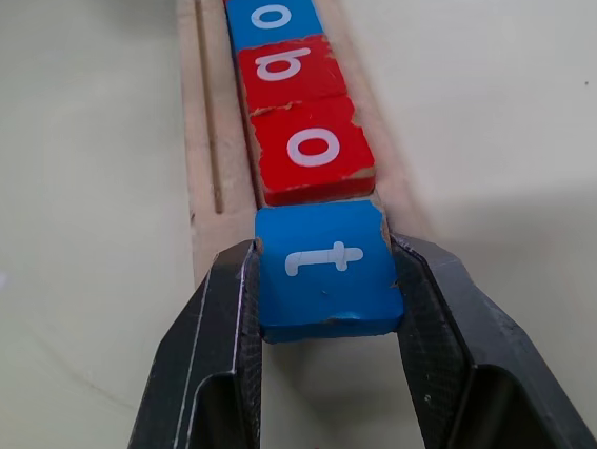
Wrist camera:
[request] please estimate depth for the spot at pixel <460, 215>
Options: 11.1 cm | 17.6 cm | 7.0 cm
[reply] 11.1 cm
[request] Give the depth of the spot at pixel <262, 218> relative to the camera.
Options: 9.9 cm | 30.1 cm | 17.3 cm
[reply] 9.9 cm
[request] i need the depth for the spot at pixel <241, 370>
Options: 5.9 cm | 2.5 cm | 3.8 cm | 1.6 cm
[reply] 5.9 cm
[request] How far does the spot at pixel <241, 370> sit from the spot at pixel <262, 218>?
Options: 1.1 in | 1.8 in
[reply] 1.8 in
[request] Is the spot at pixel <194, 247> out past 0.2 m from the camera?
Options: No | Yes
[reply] No
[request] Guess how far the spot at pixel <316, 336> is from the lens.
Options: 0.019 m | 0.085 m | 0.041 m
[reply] 0.085 m
